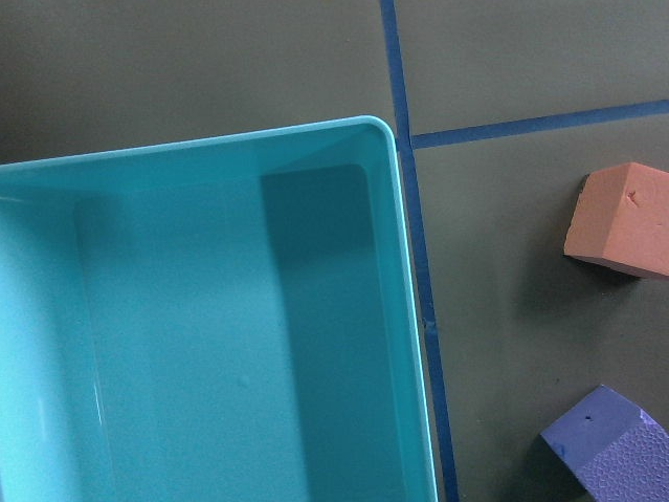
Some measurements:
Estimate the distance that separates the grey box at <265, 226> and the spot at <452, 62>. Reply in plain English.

I don't see the grey box anywhere in the frame.

What is the depth value of the spot at <364, 356>? Reply in plain English.

About 36.5 cm from the camera.

What's the z-distance of the spot at <542, 452> from the camera? Reply in plain English.

The camera is 36.6 cm from the spot at <542, 452>.

How far does the camera sit from the teal box at <208, 333>? Reply in plain English.

Around 36.7 cm.

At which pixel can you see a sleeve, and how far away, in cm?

This image doesn't seem to have a sleeve in it.

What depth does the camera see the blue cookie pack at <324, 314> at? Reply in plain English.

This photo doesn't show any blue cookie pack.

